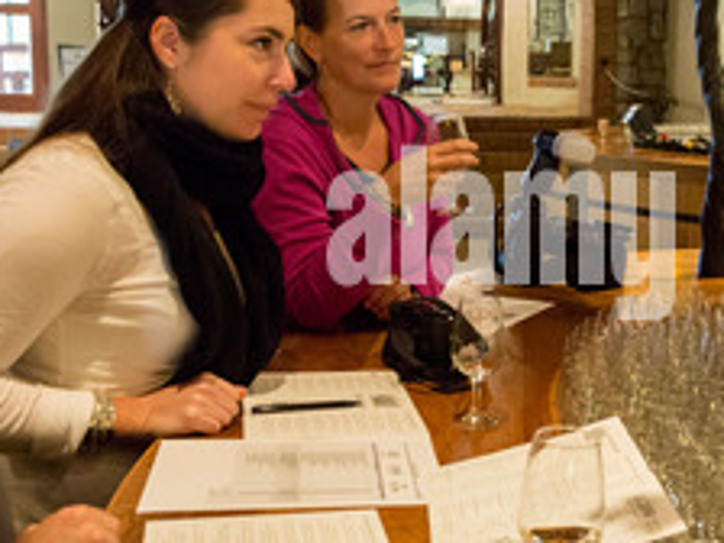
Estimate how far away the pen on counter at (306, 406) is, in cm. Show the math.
Endpoints: (250, 409), (361, 402)
True size ≈ 19.5 cm
Size in pixels = sqrt((361 - 250)^2 + (409 - 402)^2) = 111 px
Focal length ≈ 1090 px
Depth = focal length * true size / size in pixels = 1090 * 19.5 / 111 = 191.5 cm
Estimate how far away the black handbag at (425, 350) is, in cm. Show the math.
Endpoints: (388, 315), (480, 342)
True size ≈ 18.3 cm
Size in pixels = sqrt((480 - 388)^2 + (342 - 315)^2) = 96 px
Depth = focal length * true size / size in pixels = 1090 * 18.3 / 96 = 207.8 cm
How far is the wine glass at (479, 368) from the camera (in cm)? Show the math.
Endpoints: (477, 290), (471, 430)
True size ≈ 24.7 cm
Size in pixels = sqrt((477 - 471)^2 + (430 - 290)^2) = 140 px
Depth = focal length * true size / size in pixels = 1090 * 24.7 / 140 = 192.3 cm
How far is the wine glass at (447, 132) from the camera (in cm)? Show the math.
Endpoints: (442, 113), (460, 211)
True size ≈ 25.6 cm
Size in pixels = sqrt((460 - 442)^2 + (211 - 113)^2) = 100 px
Depth = focal length * true size / size in pixels = 1090 * 25.6 / 100 = 279.0 cm
